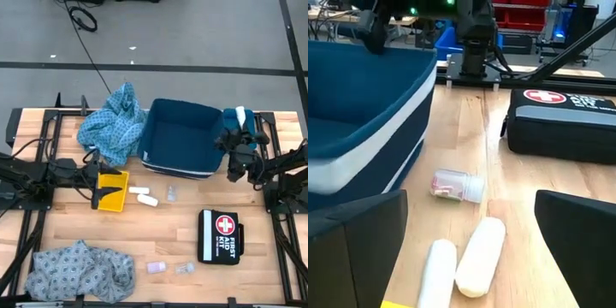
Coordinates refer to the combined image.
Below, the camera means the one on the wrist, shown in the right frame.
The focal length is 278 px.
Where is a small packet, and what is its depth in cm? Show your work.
Position in the image: (457, 186)
Opposite edges: (432, 180), (482, 190)
Size in the image = sqrt((482 - 432)**2 + (190 - 180)**2) = 51 px
Real size ~ 6.1 cm
Distance = focal length * real size / size in the image = 278 * 6.1 / 51 = 33.3 cm
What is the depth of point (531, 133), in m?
0.399
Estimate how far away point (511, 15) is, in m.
3.392
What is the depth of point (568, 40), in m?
3.466
